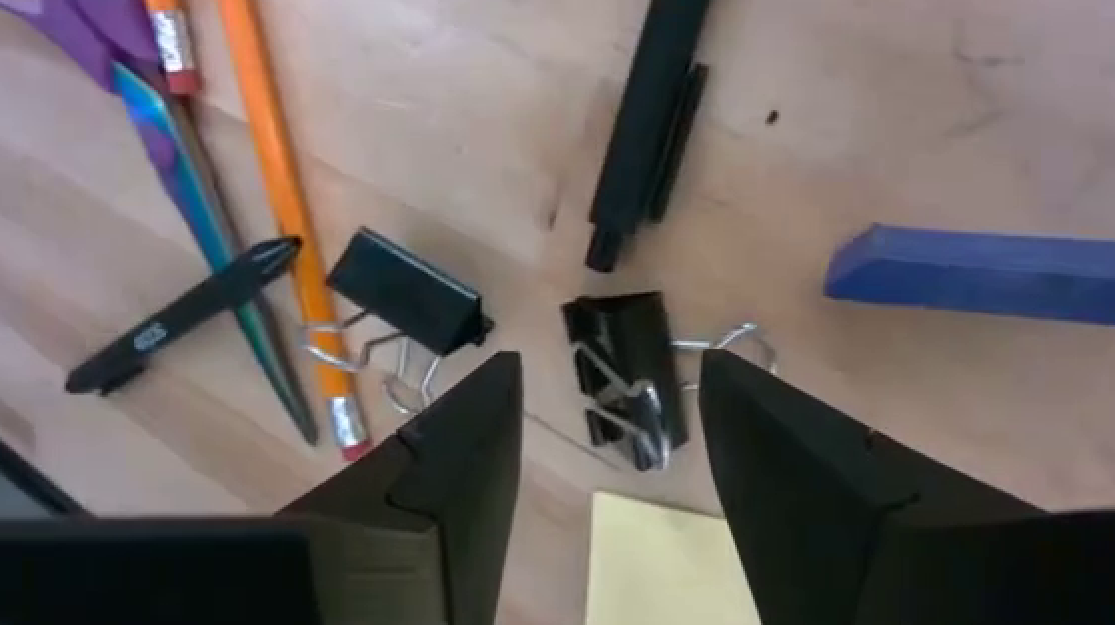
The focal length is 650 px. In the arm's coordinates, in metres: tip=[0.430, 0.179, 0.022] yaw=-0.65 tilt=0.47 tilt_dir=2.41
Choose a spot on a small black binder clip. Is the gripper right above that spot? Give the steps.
Small black binder clip: pixel (622, 378)
Going straight down, the gripper lands at: (662, 348)
Error right in the image ≈ -0.007 m
Error up in the image ≈ -0.006 m
Image right, in the arm's axes = (cos(yaw), sin(yaw)) = (cos(-0.65), sin(-0.65)) = (0.796, -0.605)
Image up, in the arm's axes = (-sin(yaw), cos(yaw)) = (0.605, 0.796)
Move = error right × image right + error up × image up = -0.007 × (0.796, -0.605) + (-0.006) × (0.605, 0.796) = (-0.009, -0.001) m
New position = tip + move = (0.430, 0.179) + (-0.009, -0.001) = (0.421, 0.178) m
Distance to move = √((-0.009)² + (-0.001)²) = 0.009 m
Lined up (within 0.02 m)? 0.009 < 0.02, so yes
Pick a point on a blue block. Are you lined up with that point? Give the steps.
Blue block: pixel (1018, 278)
Going straight down, the gripper lands at: (662, 348)
Error right in the image ≈ 0.052 m
Error up in the image ≈ 0.024 m
Image right, in the arm's axes = (cos(yaw), sin(yaw)) = (cos(-0.65), sin(-0.65)) = (0.796, -0.605)
Image up, in the arm's axes = (-sin(yaw), cos(yaw)) = (0.605, 0.796)
Move = error right × image right + error up × image up = 0.052 × (0.796, -0.605) + 0.024 × (0.605, 0.796) = (0.056, -0.012) m
New position = tip + move = (0.430, 0.179) + (0.056, -0.012) = (0.486, 0.167) m
Distance to move = √(0.056² + (-0.012)²) = 0.057 m
Lined up (within 0.02 m)? 0.057 ≥ 0.02, so no
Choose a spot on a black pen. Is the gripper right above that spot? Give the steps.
Black pen: pixel (656, 80)
Going straight down, the gripper lands at: (662, 348)
Error right in the image ≈ -0.005 m
Error up in the image ≈ 0.049 m
Image right, in the arm's axes = (cos(yaw), sin(yaw)) = (cos(-0.65), sin(-0.65)) = (0.796, -0.605)
Image up, in the arm's axes = (-sin(yaw), cos(yaw)) = (0.605, 0.796)
Move = error right × image right + error up × image up = -0.005 × (0.796, -0.605) + 0.049 × (0.605, 0.796) = (0.026, 0.042) m
New position = tip + move = (0.430, 0.179) + (0.026, 0.042) = (0.456, 0.221) m
Distance to move = √(0.026² + 0.042²) = 0.049 m
Lined up (within 0.02 m)? 0.049 ≥ 0.02, so no
